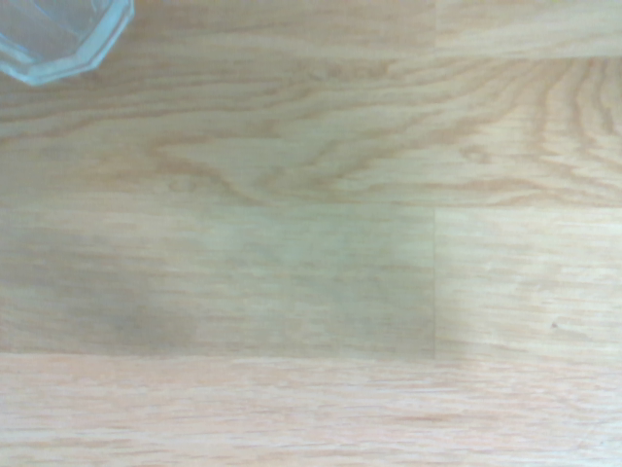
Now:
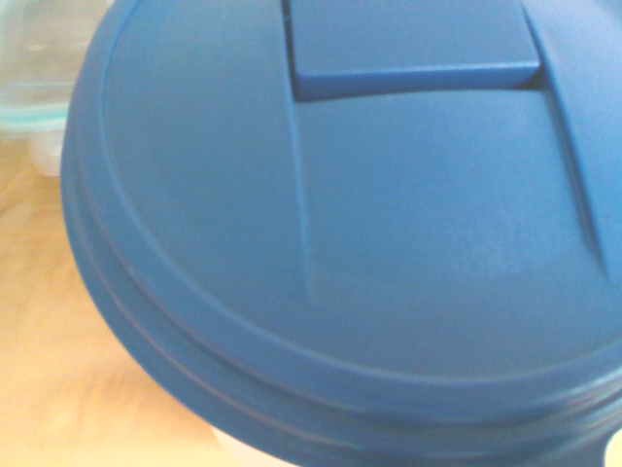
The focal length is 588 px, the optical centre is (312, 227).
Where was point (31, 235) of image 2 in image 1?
out of view
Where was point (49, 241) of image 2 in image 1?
out of view
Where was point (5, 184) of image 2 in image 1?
out of view
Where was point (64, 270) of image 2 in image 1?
out of view
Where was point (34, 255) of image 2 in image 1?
out of view
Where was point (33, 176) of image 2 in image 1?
out of view
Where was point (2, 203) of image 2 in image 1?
out of view
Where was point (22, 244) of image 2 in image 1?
out of view
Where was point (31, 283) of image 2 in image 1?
out of view
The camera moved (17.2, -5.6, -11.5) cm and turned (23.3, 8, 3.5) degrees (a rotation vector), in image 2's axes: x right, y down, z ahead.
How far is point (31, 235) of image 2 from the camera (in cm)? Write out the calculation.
Match in image 1: out of view, so can't triangulate
Depth ~ 36.1 cm
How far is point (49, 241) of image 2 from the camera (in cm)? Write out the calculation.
Match in image 1: out of view, so can't triangulate
Depth ~ 36.1 cm
